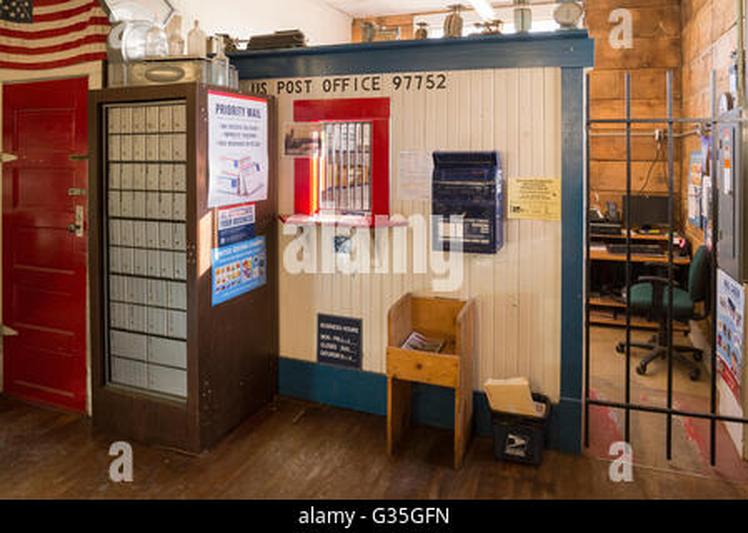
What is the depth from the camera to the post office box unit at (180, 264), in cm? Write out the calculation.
Edges: (180, 251), (180, 279)
Physical span parallel to the image plane ~ 14.9 cm
Apparent span = 279 - 251 = 28 px
Focal length ~ 580 px
Distance from the camera = focal length * physical span / apparent span = 580 * 14.9 / 28 = 308.6 cm
